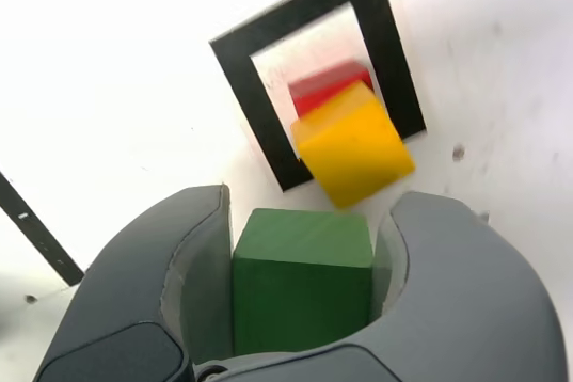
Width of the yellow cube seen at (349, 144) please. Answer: 3.9 cm
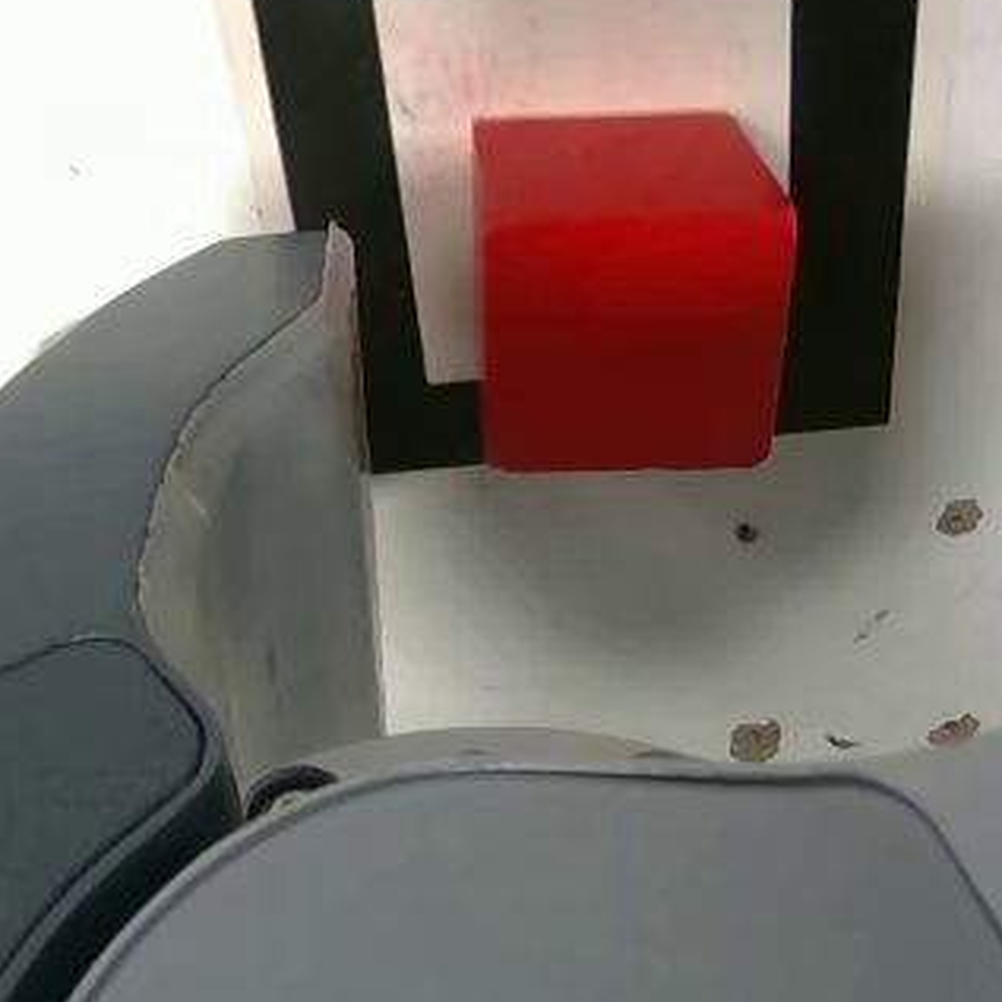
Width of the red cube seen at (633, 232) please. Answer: 4.0 cm
